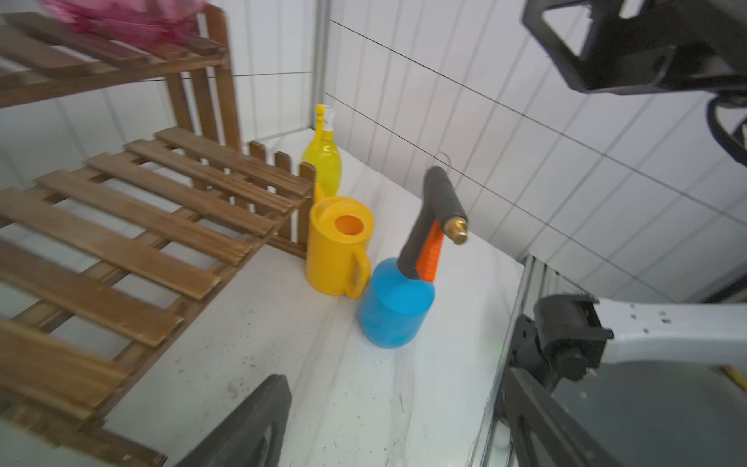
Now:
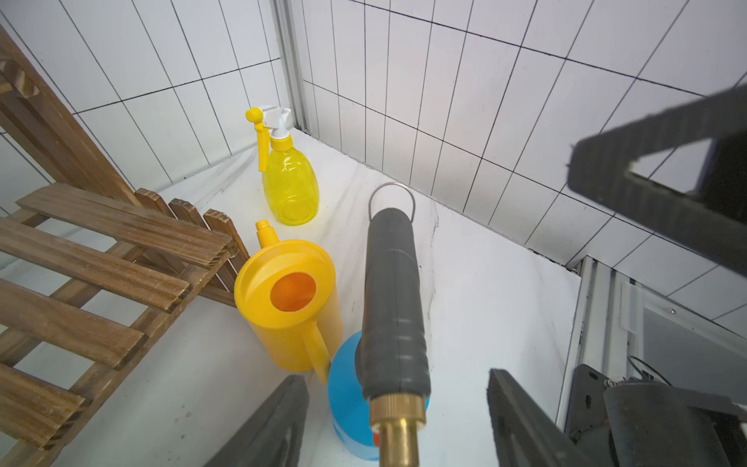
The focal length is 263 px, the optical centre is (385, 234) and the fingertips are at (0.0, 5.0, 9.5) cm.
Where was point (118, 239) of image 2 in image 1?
[234, 170]
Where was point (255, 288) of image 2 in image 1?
[325, 217]
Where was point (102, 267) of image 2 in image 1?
[234, 183]
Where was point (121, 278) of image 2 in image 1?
[249, 191]
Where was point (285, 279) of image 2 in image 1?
[343, 218]
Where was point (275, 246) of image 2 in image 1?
[335, 197]
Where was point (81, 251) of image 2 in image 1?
[215, 172]
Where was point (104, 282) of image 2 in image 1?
[238, 192]
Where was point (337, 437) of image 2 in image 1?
[363, 335]
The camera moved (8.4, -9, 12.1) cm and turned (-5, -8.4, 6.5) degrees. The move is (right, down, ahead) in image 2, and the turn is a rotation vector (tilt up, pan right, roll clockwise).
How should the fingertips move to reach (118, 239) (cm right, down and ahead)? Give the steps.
In image 1: (234, 170)
Lens distortion: small
Without the rotation = (234, 170) rotated by (5, 8.4, -6.5) degrees = (272, 165)
Parallax in x = 272 - 118 = 154 px
Pixels from centre = 272 - 385 = -113 px
Depth = (focal length × move right - pixels from centre × move ahead) / parallax = (263 × 8.4 - (-113) × 12.1) / 154 = (2209.2 - (-1367.3)) / 154 = 3576.5 / 154 = 23.2 cm
Right of the camera ≈ -23.8 cm
Down from the camera ≈ 0.4 cm
From the fingertips = (right, down, depth) - fingertips = (-23.8, 0.4, 23.2) - (0.0, 5.0, 9.5) = (-23.8, -4.6, 13.7) cm
Would closing now pinch that exact spot? no
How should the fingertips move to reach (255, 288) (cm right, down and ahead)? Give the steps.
In image 1: (325, 217)
Lens distortion: small
Without the rotation = (325, 217) rotated by (5, 8.4, -6.5) degrees = (361, 199)
Parallax in x = 361 - 255 = 106 px
Pixels from centre = 361 - 385 = -24 px
Depth = (focal length × move right - pixels from centre × move ahead) / parallax = (263 × 8.4 - (-24) × 12.1) / 106 = (2209.2 - (-290.4)) / 106 = 2499.6 / 106 = 23.6 cm
Right of the camera ≈ -11.7 cm
Down from the camera ≈ 4.6 cm
From the fingertips = (right, down, depth) - fingertips = (-11.7, 4.6, 23.6) - (0.0, 5.0, 9.5) = (-11.7, -0.4, 14.1) cm
Would closing now pinch that exact spot? no
